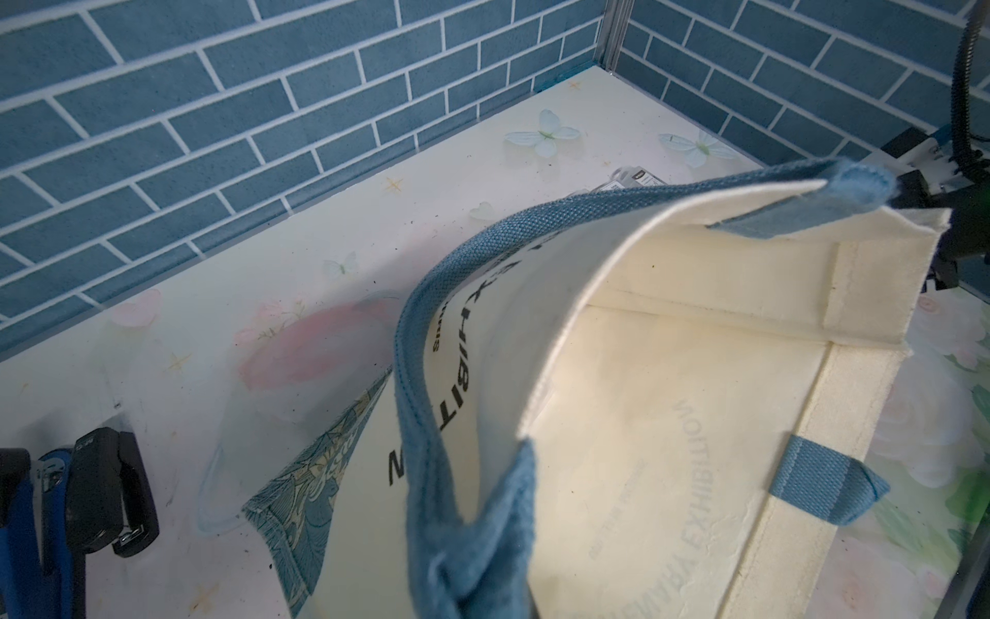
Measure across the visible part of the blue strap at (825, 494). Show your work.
Physical size ~ 3.9 cm
Edges: (816, 517), (843, 454)
Size in the image = sqrt((843 - 816)**2 + (517 - 454)**2) = 69 px
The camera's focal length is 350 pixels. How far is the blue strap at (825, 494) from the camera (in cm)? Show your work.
Depth = focal length * physical size / size in the image = 350 * 3.9 / 69 = 19.8 cm
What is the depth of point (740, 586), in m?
0.198
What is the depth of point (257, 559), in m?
0.292
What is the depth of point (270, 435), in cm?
33.8
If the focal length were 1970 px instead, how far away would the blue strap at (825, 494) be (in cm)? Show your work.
Depth = focal length * physical size / size in the image = 1970 * 3.9 / 69 = 111.3 cm
